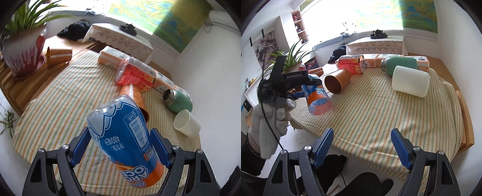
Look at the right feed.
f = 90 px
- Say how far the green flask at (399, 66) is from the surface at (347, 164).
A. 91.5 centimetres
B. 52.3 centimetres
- A. 91.5 centimetres
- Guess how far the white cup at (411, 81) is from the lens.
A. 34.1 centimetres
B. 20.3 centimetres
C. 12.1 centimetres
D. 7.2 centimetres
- B. 20.3 centimetres
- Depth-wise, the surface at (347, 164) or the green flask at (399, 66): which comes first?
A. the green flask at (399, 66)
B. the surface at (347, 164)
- A. the green flask at (399, 66)
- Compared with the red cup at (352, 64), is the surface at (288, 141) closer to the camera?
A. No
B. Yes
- A. No
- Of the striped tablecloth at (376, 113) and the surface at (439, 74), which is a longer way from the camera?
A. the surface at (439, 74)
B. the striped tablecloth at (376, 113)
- A. the surface at (439, 74)
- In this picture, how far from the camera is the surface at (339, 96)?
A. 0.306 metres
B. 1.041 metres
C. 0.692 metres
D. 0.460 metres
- A. 0.306 metres
